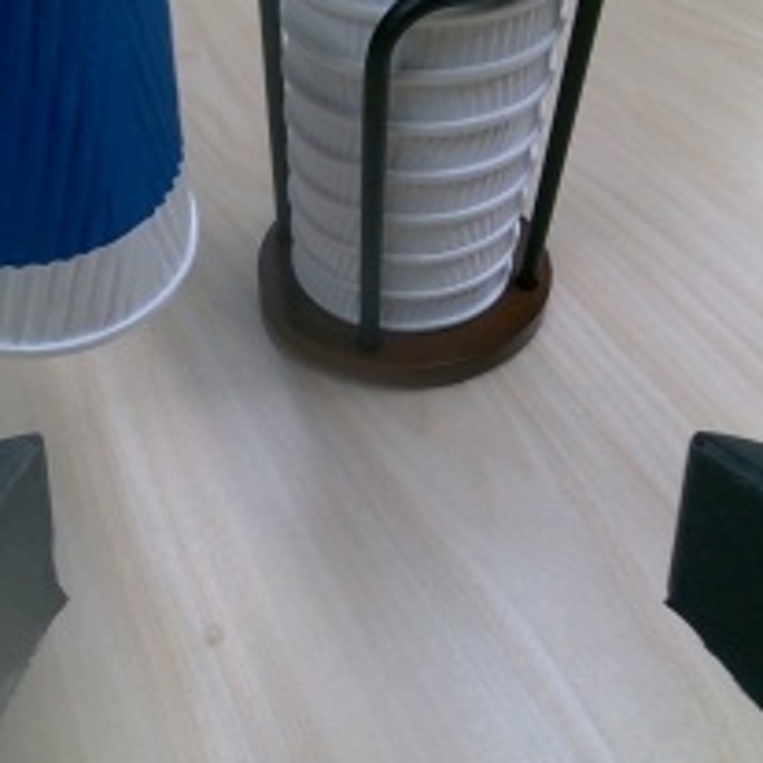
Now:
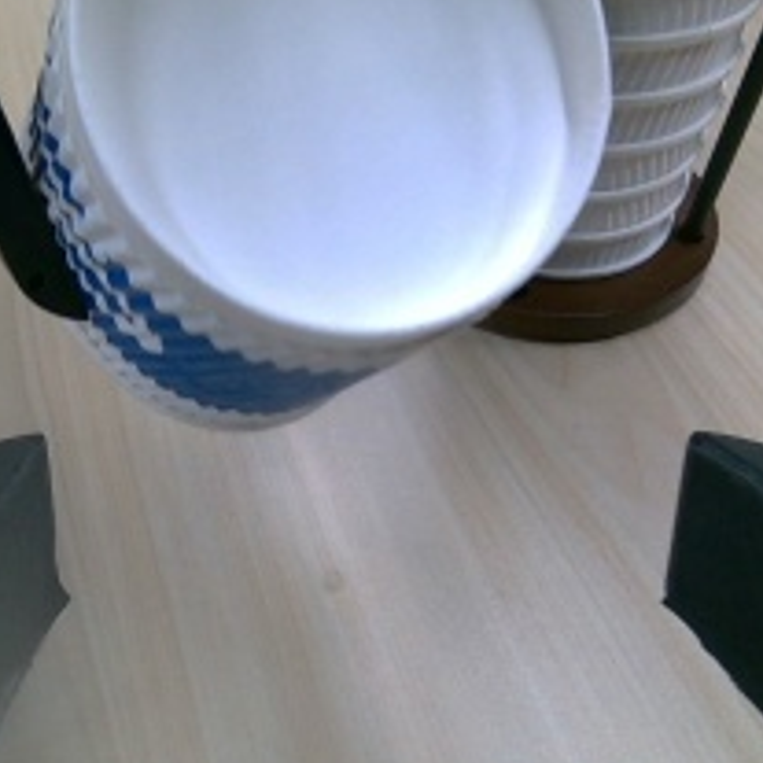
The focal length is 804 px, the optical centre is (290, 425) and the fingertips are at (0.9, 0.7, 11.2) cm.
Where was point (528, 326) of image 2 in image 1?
[386, 376]
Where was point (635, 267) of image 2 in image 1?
[479, 315]
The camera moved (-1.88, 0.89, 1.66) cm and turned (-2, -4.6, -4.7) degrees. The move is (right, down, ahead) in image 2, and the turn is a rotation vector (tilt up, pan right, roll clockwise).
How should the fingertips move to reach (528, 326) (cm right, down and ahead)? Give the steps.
Match in image 1: (386, 376)
Lens distortion: small
With the camera's turn undone = (386, 376) rotated by (2, 4.6, 4.7) degrees = (457, 358)
Shift in x = 457 - 528 = -71 px
Pixels from centre = 457 - 290 = 167 px
Depth = (focal length * move right - pixels from centre * move ahead) / shift = (804 * (-1.88) - 167 * 1.66) / (-71) = (-1511.52 - 277.22) / (-71) = -1788.74 / (-71) = 25.2 cm
Right of the camera = (x - centre x) * depth / focal length = (528 - 290) * 25.2 / 804 = 7.5 cm
Down from the camera = (y - centre y) * depth / focal length = (326 - 425) * 25.2 / 804 = -3.1 cm
From the fingertips = (right, down, depth) - fingertips = (7.5, -3.1, 25.2) - (0.9, 0.7, 11.2) = (6.6, -3.8, 14.0) cm
Is that point where the fingertips would close? no
